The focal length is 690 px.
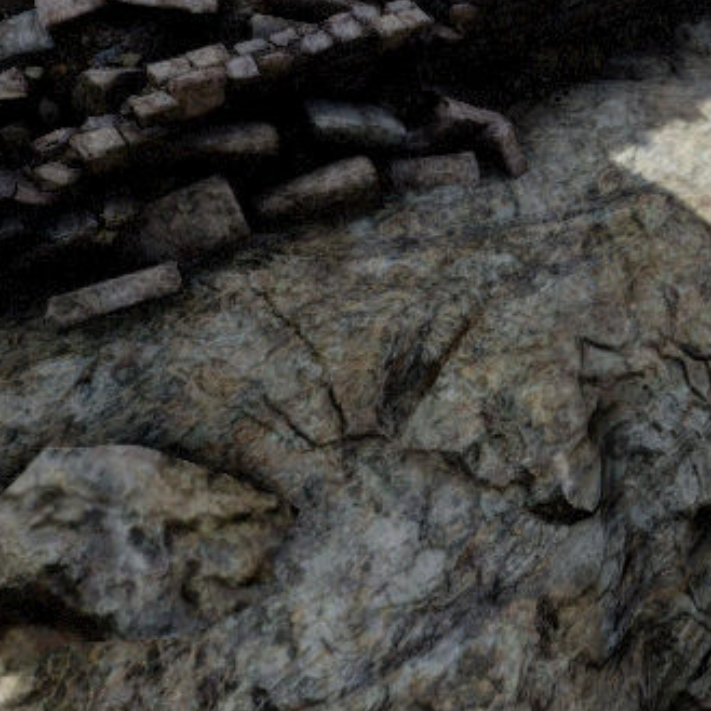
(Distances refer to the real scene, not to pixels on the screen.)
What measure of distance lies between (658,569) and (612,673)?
2.12ft

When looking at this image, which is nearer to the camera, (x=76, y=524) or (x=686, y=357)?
(x=76, y=524)

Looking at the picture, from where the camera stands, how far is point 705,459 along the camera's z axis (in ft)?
13.4

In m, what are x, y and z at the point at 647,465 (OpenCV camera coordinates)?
(1.75, 0.63, 4.08)

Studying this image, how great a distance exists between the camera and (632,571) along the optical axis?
392 centimetres

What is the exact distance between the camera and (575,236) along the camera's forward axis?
442 cm

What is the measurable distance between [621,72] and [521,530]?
4345 millimetres

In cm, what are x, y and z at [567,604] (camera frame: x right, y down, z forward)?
(107, 120, 356)

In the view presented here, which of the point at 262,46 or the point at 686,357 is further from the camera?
the point at 686,357

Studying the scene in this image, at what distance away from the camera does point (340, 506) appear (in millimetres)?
3323

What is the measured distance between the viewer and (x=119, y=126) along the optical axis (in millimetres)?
3583

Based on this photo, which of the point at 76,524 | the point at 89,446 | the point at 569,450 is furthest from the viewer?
the point at 569,450

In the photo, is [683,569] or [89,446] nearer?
[89,446]

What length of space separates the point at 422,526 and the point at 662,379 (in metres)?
1.81

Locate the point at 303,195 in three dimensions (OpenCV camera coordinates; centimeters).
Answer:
(-29, -95, 398)

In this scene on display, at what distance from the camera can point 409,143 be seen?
173 inches

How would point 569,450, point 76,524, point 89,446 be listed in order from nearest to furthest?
point 76,524, point 89,446, point 569,450

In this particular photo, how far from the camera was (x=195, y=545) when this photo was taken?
10.0 feet

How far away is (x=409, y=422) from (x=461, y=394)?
12.9 inches

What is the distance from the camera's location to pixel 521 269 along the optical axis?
13.7ft

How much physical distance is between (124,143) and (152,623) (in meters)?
2.18

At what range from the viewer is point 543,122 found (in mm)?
5026

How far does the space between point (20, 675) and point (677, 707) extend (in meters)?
3.44
